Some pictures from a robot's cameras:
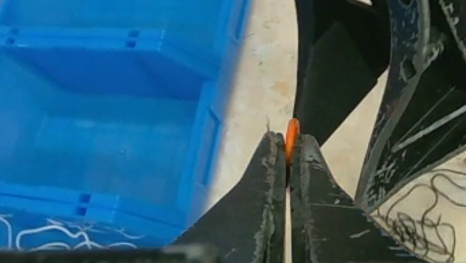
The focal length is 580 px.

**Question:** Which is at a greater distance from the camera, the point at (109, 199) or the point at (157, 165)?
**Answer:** the point at (157, 165)

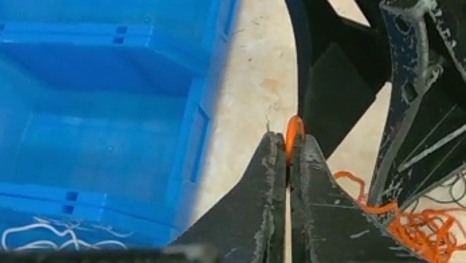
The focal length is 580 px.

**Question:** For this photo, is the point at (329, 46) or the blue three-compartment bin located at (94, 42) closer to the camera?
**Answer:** the point at (329, 46)

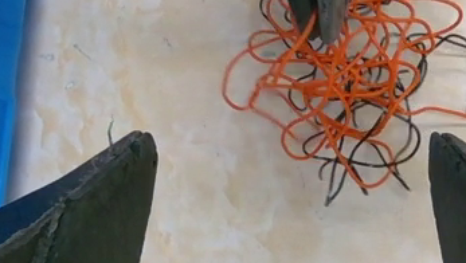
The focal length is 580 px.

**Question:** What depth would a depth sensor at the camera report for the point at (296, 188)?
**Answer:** 33 centimeters

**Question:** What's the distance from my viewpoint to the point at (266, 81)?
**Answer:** 34 centimeters

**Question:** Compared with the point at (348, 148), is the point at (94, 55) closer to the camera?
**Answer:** no

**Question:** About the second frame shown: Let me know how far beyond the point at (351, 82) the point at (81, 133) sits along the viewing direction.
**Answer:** 31 centimeters

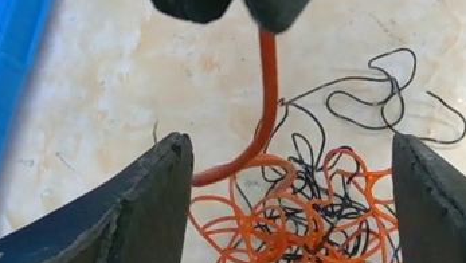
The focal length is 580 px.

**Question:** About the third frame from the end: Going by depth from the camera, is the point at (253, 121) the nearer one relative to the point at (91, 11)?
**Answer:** yes

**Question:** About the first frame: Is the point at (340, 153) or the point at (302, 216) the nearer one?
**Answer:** the point at (302, 216)

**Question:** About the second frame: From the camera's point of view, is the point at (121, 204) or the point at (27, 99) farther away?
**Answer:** the point at (27, 99)

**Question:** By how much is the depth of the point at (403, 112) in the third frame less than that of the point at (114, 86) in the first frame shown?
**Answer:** 32 centimeters

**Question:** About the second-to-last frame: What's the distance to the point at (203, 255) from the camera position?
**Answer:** 34 centimeters

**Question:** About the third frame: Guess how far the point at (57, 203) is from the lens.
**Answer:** 10 centimeters

